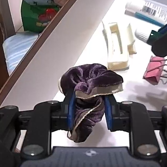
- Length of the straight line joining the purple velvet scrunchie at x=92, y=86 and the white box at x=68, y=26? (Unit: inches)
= 5.4
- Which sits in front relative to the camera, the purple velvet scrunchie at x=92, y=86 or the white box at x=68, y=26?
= purple velvet scrunchie
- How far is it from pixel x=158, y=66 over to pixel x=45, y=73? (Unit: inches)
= 6.6
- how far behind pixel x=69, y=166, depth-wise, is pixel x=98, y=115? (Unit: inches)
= 3.1
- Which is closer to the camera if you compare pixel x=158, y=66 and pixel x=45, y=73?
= pixel x=45, y=73
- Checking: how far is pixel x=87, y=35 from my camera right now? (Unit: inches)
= 12.2
